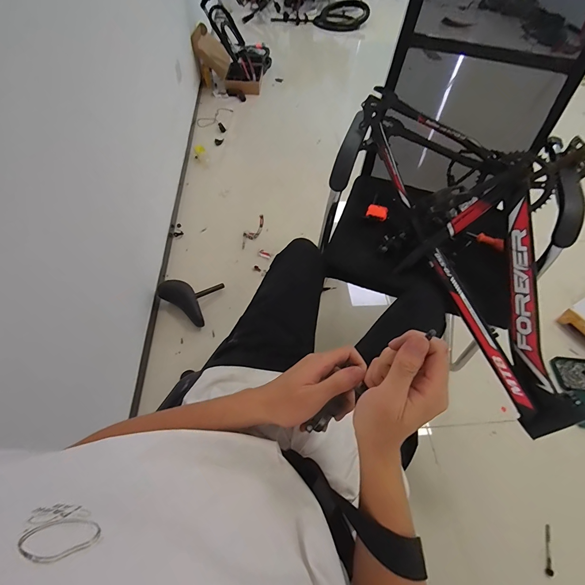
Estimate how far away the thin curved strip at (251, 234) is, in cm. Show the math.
Endpoints: (262, 214), (243, 249)
Physical size ≈ 19.3 cm
Apparent size = √((262 - 243)² + (249 - 214)²) = 40 px
Focal length ≈ 310 px
Depth = focal length × physical size / apparent size = 310 × 19.3 / 40 = 149.6 cm
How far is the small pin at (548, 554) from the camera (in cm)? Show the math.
Endpoints: (549, 525), (549, 577)
Physical size ≈ 14.3 cm
Apparent size = 577 - 525 = 52 px
Depth = focal length × physical size / apparent size = 310 × 14.3 / 52 = 85.2 cm
